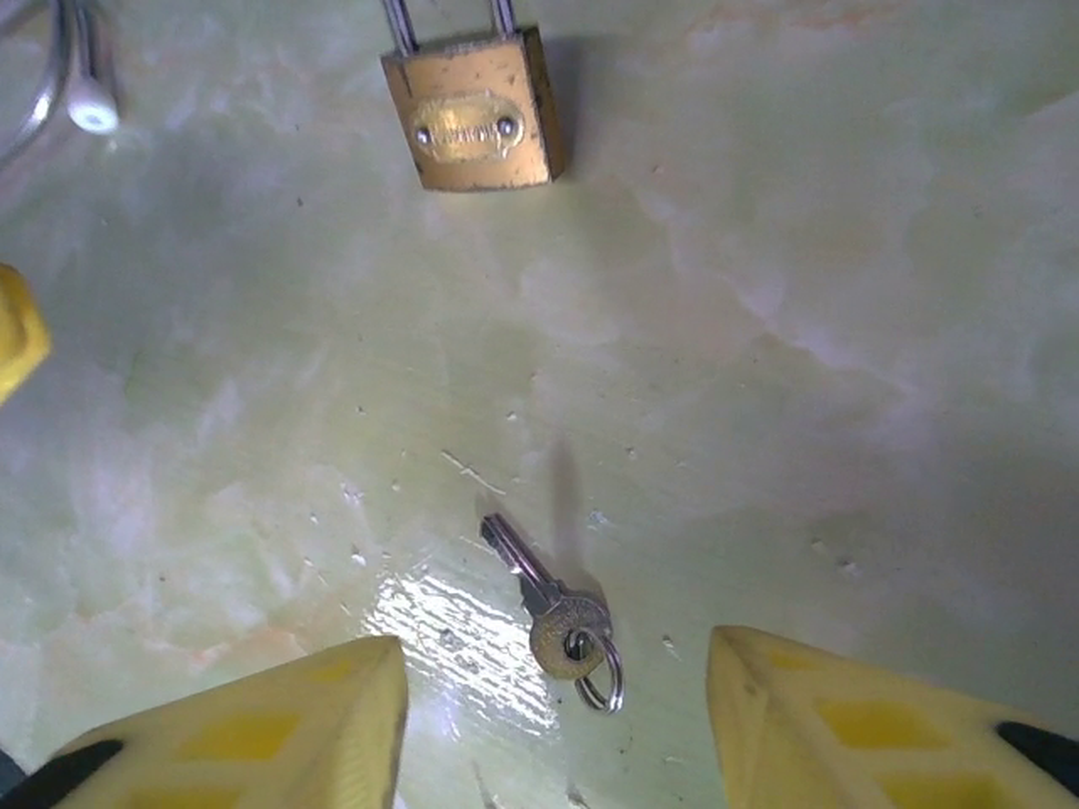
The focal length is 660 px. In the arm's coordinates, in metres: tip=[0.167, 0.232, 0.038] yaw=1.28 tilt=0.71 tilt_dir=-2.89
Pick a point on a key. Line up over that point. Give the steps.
Key: pixel (570, 619)
Going straight down, the gripper lands at: (615, 631)
Gap right in the image ≈ -0.009 m
Gap up in the image ≈ 0.002 m
Image right, in the arm's axes = (cos(yaw), sin(yaw)) = (cos(1.28), sin(1.28)) = (0.287, 0.958)
Image up, in the arm's axes = (-sin(yaw), cos(yaw)) = (-0.958, 0.287)
Move = gap right × image right + gap up × image up = -0.009 × (0.287, 0.958) + 0.002 × (-0.958, 0.287) = (-0.004, -0.008) m
Target = tip + move = (0.167, 0.232) + (-0.004, -0.008) = (0.163, 0.224) m
Distance to move = √((-0.004)² + (-0.008)²) = 0.009 m
Lined up already (within 0.02 m)? 0.009 < 0.02, so yes
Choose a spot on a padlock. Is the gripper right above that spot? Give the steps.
Padlock: pixel (474, 100)
Going straight down, the gripper lands at: (615, 631)
Gap right in the image ≈ -0.014 m
Gap up in the image ≈ 0.093 m
Image right, in the arm's axes = (cos(yaw), sin(yaw)) = (cos(1.28), sin(1.28)) = (0.287, 0.958)
Image up, in the arm's axes = (-sin(yaw), cos(yaw)) = (-0.958, 0.287)
Move = gap right × image right + gap up × image up = -0.014 × (0.287, 0.958) + 0.093 × (-0.958, 0.287) = (-0.093, 0.013) m
Target = tip + move = (0.167, 0.232) + (-0.093, 0.013) = (0.074, 0.245) m
Distance to move = √((-0.093)² + 0.013²) = 0.094 m
Lined up (within 0.02 m)? 0.094 ≥ 0.02, so no
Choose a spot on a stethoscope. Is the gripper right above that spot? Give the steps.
Stethoscope: pixel (91, 101)
Going straight down, the gripper lands at: (615, 631)
Gap right in the image ≈ -0.141 m
Gap up in the image ≈ 0.136 m
Image right, in the arm's axes = (cos(yaw), sin(yaw)) = (cos(1.28), sin(1.28)) = (0.287, 0.958)
Image up, in the arm's axes = (-sin(yaw), cos(yaw)) = (-0.958, 0.287)
Move = gap right × image right + gap up × image up = -0.141 × (0.287, 0.958) + 0.136 × (-0.958, 0.287) = (-0.171, -0.096) m
Target = tip + move = (0.167, 0.232) + (-0.171, -0.096) = (-0.004, 0.136) m
Distance to move = √((-0.171)² + (-0.096)²) = 0.196 m
Lined up (within 0.02 m)? 0.196 ≥ 0.02, so no
